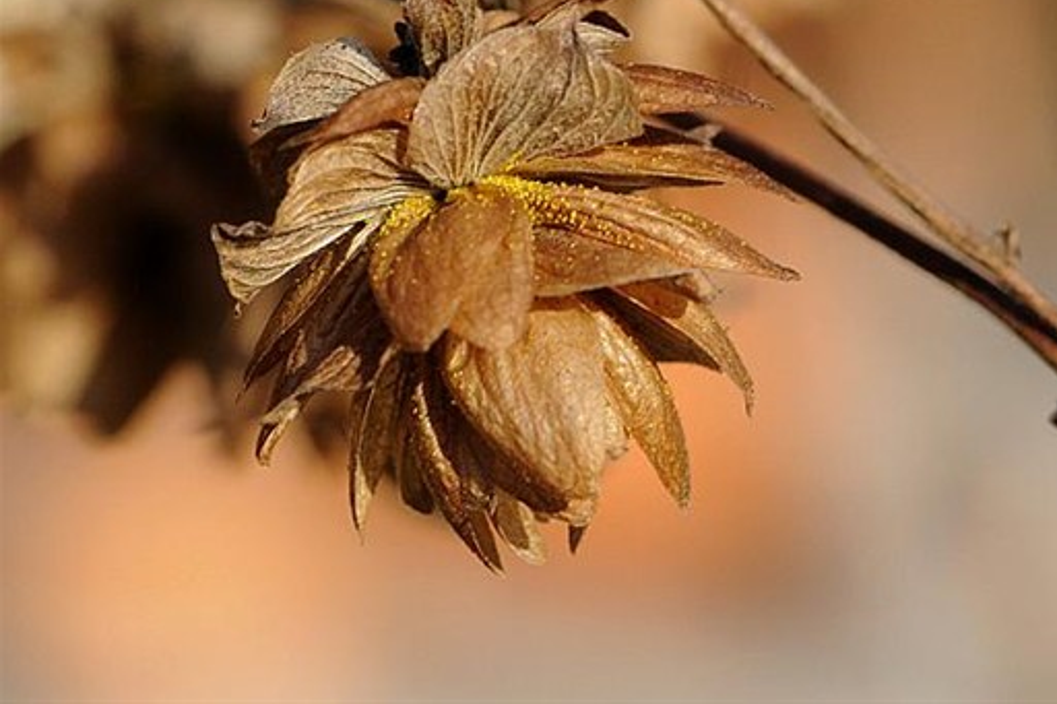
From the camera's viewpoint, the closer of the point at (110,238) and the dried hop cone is the dried hop cone.
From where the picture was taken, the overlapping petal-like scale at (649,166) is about 0.15 metres away.
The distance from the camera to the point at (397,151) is 0.15 metres.
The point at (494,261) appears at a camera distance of 0.14 metres.
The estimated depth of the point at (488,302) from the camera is 0.14 metres.
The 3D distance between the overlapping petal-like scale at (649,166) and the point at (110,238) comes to 0.08 metres.
